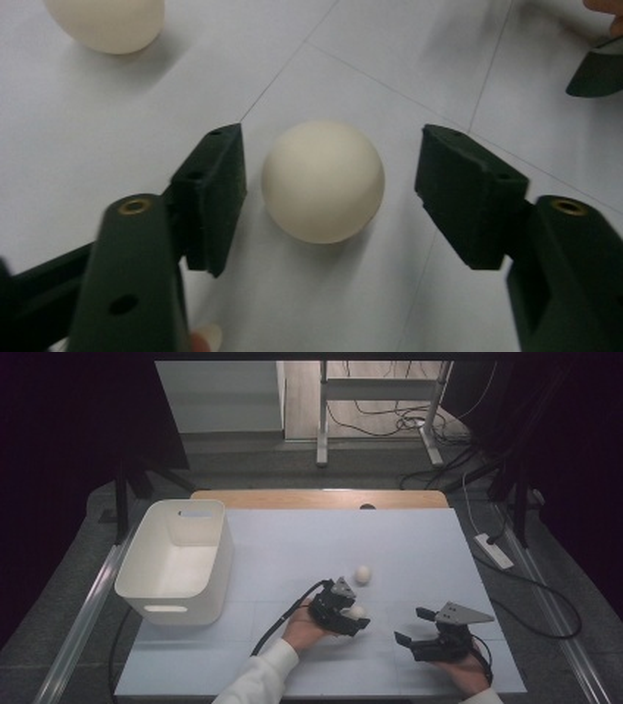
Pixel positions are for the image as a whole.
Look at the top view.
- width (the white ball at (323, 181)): 3.7 cm
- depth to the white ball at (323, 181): 8.8 cm
